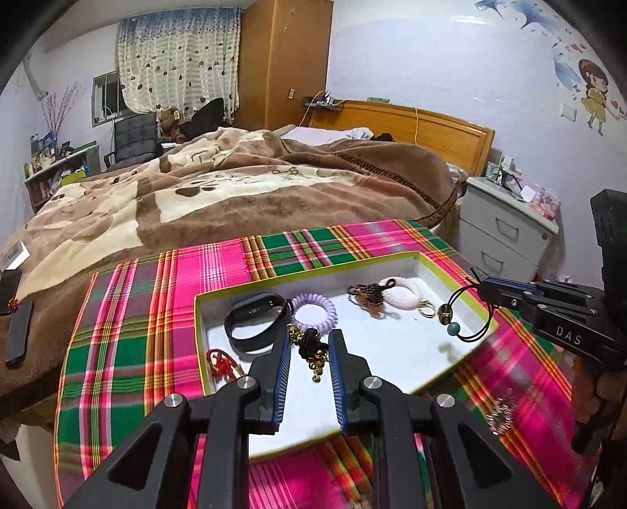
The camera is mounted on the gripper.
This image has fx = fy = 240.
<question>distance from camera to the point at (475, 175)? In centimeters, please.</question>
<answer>roughly 91.8cm</answer>
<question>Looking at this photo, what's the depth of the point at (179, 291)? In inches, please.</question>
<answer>roughly 9.9in</answer>
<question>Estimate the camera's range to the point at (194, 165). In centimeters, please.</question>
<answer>roughly 85.1cm</answer>
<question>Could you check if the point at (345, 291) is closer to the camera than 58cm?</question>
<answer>yes</answer>
